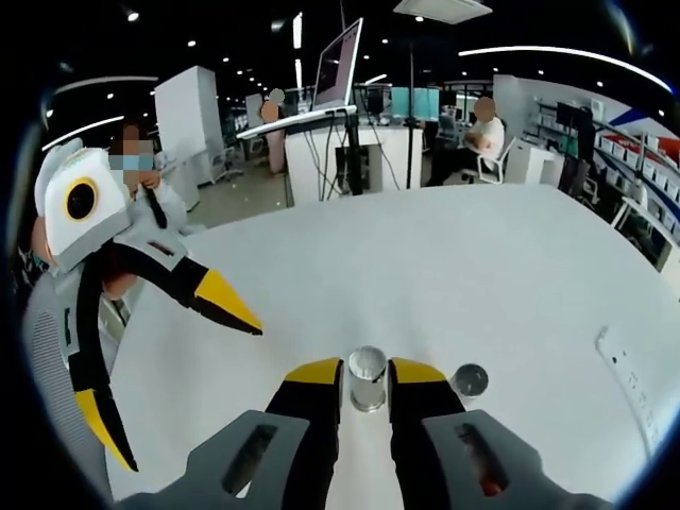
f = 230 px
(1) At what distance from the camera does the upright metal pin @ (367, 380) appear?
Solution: 9.8 cm
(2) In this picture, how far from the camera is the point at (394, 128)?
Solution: 172.6 cm
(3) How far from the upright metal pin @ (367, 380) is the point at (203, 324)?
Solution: 19.7 cm
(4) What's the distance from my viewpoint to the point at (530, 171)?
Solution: 222.8 cm
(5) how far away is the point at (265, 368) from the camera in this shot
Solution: 16.3 cm
